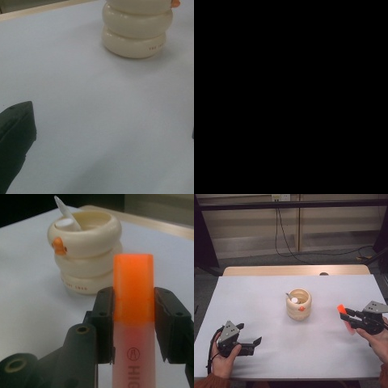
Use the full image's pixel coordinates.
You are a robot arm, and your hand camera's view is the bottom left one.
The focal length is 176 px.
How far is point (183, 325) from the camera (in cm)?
6.8
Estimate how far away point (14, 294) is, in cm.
28.5
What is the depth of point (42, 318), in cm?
24.3
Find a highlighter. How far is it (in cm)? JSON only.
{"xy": [132, 315], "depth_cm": 8.5}
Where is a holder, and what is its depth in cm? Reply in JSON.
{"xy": [84, 250], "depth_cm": 21.4}
